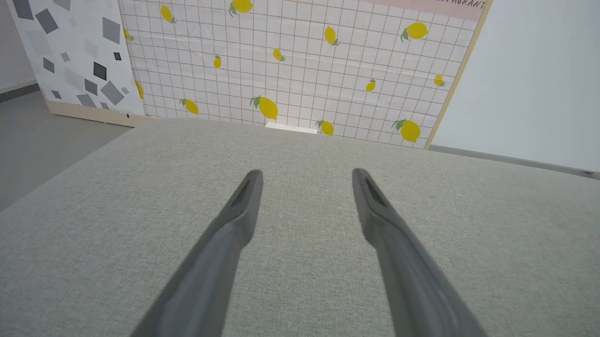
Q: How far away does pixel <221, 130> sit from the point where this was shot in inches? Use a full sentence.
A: Looking through the camera, pixel <221, 130> is about 16.7 inches away.
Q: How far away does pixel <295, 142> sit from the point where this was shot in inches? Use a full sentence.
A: Looking through the camera, pixel <295, 142> is about 16.3 inches away.
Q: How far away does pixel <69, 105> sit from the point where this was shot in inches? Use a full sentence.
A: Looking through the camera, pixel <69, 105> is about 43.3 inches away.
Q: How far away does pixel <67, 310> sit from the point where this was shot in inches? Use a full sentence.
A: Looking through the camera, pixel <67, 310> is about 6.2 inches away.
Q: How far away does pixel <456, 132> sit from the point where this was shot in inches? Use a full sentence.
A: Looking through the camera, pixel <456, 132> is about 43.9 inches away.
